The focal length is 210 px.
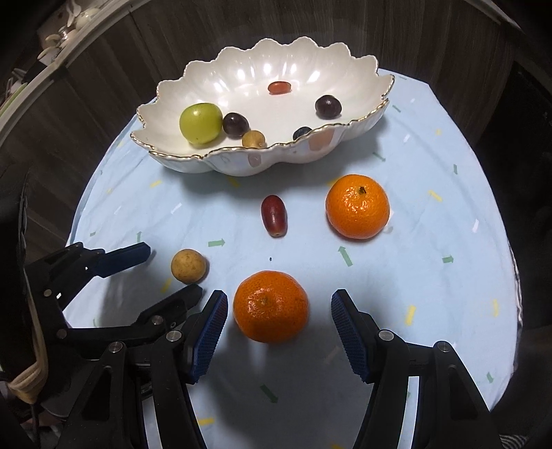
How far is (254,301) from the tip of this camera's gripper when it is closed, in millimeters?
22

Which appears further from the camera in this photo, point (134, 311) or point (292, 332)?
point (134, 311)

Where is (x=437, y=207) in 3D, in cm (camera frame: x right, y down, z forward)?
(14.0, -2.8, 15.0)

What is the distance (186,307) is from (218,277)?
3.4cm

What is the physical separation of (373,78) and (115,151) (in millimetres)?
390

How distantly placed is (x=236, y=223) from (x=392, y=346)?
5.68 inches

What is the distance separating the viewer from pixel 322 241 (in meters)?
0.157

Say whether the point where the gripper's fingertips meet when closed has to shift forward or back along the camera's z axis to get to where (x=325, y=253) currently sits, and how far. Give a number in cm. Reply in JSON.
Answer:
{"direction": "forward", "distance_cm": 2.3}

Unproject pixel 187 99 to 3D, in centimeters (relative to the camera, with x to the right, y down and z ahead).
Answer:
(-12.7, -19.2, 23.0)

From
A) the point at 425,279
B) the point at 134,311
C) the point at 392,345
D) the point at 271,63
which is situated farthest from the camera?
the point at 271,63

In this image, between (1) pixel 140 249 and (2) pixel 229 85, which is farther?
(2) pixel 229 85

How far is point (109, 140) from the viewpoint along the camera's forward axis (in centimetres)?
58.9

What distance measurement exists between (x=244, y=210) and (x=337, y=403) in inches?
6.53

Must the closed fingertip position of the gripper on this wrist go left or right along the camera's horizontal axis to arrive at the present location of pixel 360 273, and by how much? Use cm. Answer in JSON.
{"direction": "right", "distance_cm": 5.7}

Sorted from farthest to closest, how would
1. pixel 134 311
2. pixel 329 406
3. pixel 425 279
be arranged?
1. pixel 134 311
2. pixel 425 279
3. pixel 329 406

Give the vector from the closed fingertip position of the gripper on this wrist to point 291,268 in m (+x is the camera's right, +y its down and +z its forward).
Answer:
(0.008, -0.015, 0.022)

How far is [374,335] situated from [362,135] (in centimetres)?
19.8

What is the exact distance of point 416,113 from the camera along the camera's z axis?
7.96 inches

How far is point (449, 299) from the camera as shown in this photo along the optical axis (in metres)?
0.118

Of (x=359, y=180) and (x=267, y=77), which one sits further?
(x=267, y=77)

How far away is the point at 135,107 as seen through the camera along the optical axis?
0.487 m

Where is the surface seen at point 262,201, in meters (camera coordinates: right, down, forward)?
(-0.014, -0.031, 0.179)

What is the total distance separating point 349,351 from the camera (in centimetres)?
8.3

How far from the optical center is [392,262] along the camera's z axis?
0.140 m

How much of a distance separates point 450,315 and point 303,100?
276 millimetres

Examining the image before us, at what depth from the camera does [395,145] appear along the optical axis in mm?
184

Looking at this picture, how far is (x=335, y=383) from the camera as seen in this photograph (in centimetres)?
11.2
